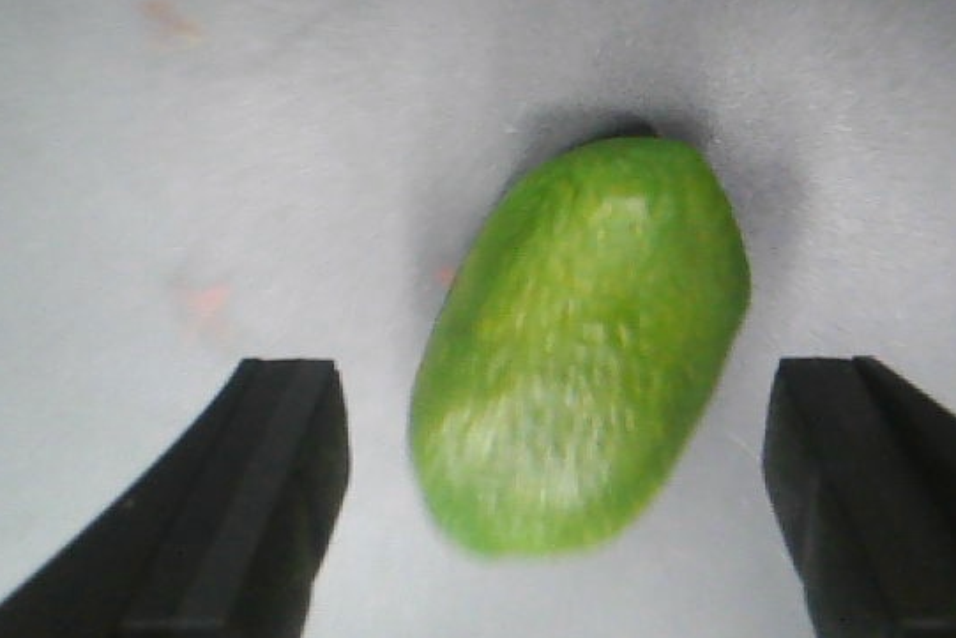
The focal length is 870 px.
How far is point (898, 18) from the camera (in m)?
0.177
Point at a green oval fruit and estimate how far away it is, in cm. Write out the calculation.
Location: (592, 315)
Edge pixels: (476, 550), (680, 142)
Size in the image = √((680 − 476)² + (550 − 142)²) = 456 px
Physical size ≈ 8.1 cm
Depth = focal length × physical size ÷ size in the image = 870 × 8.1 ÷ 456 = 15.5 cm
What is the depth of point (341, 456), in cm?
11.5
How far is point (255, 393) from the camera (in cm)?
10.3
